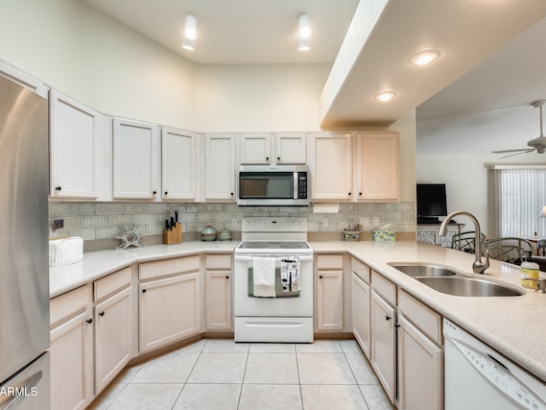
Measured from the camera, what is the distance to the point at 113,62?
2.42 m

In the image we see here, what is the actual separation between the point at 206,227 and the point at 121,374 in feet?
4.94

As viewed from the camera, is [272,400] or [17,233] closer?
[17,233]

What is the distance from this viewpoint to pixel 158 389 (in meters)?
1.88

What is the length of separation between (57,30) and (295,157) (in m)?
2.22

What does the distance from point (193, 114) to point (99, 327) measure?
7.59ft

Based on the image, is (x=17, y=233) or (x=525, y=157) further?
(x=525, y=157)

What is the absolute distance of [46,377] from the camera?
1.03 metres

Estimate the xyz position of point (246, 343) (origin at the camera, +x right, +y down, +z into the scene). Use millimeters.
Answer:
(-255, 1329, 2474)

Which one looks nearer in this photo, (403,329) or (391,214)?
(403,329)

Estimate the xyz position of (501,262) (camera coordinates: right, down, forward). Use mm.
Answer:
(1572, 396, 1743)

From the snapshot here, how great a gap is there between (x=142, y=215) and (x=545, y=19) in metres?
3.86

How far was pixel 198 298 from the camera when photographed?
2483 mm

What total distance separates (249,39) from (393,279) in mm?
2597

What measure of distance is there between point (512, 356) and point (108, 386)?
2.40 m

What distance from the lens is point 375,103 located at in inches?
89.8

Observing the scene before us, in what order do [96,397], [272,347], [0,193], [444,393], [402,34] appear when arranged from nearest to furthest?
1. [0,193]
2. [444,393]
3. [402,34]
4. [96,397]
5. [272,347]

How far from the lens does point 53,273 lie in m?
1.62

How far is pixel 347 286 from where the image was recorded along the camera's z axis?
2.51 metres

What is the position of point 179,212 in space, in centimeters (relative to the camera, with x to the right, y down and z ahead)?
(-108, 9, 301)

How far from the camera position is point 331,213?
307 cm

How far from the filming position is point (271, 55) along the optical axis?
2893 millimetres

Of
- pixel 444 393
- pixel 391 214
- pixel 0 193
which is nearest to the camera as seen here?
pixel 0 193
